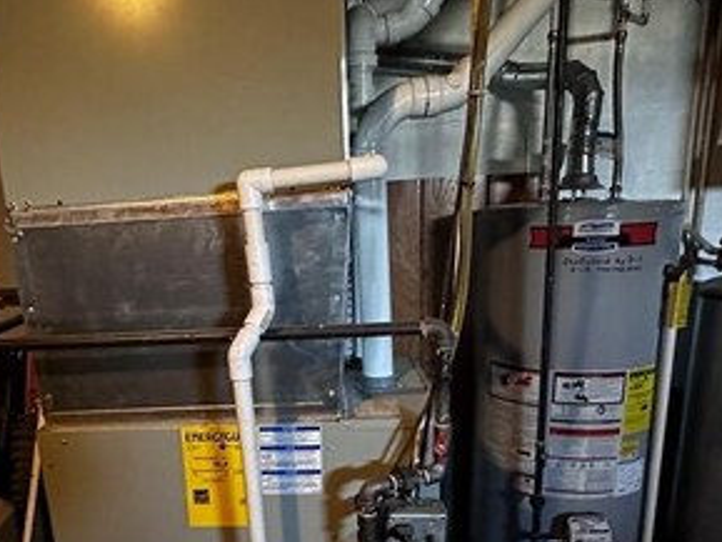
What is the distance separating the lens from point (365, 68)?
4.92ft

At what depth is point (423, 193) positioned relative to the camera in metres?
2.42

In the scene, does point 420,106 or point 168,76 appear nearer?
point 168,76

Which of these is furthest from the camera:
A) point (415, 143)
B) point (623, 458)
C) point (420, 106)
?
point (415, 143)

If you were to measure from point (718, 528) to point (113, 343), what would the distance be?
2145 millimetres

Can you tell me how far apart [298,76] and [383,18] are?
694 mm

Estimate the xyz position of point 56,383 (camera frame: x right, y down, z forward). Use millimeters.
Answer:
(-560, 204, 1039)

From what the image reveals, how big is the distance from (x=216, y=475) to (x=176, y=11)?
29.8 inches

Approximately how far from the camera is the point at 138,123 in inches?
40.1

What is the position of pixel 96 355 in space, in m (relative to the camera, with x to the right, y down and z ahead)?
(-0.47, 0.15, 1.03)

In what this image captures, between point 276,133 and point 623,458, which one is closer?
point 276,133

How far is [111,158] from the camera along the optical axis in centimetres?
102

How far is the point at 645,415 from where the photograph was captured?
1924 millimetres

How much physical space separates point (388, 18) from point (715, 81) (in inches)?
54.3

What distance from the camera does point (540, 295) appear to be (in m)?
1.86

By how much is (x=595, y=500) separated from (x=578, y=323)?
556 millimetres

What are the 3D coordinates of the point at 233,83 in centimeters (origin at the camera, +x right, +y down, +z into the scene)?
(-21, -28, 102)

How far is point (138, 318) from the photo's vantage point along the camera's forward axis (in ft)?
3.40

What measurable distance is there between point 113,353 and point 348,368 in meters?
0.49

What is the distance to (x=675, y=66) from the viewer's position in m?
2.46

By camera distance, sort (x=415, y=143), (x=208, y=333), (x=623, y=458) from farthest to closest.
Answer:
(x=415, y=143), (x=623, y=458), (x=208, y=333)

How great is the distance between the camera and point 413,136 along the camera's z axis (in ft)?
7.91

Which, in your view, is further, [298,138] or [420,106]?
[420,106]
